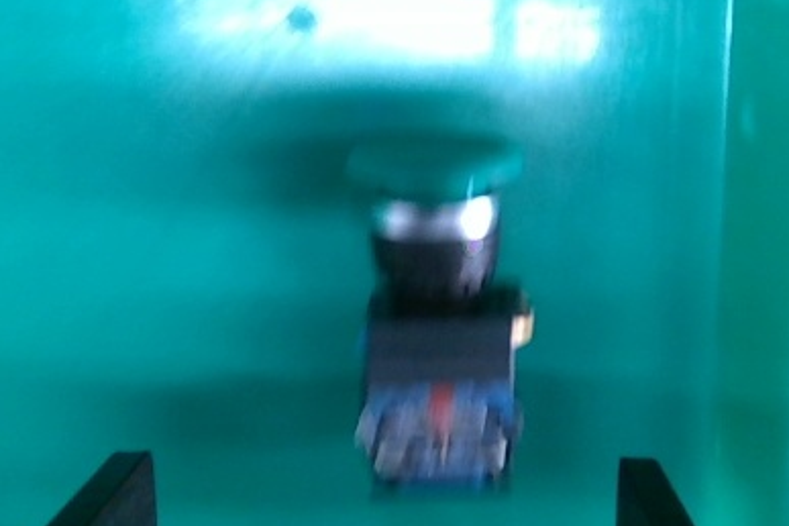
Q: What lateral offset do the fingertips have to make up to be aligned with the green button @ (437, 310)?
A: right by 0.9 cm
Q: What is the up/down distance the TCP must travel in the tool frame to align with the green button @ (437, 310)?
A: up by 3.1 cm
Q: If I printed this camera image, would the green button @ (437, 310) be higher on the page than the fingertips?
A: yes
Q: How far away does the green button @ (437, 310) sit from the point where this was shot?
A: 17.7 cm
